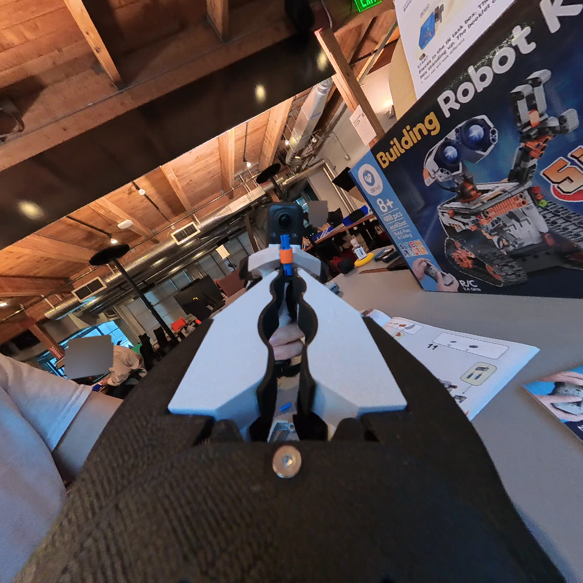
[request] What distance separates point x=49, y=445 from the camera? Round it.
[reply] Around 29 cm
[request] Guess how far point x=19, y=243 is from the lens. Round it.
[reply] Around 366 cm
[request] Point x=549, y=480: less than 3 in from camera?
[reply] No
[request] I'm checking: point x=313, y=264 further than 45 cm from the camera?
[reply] No
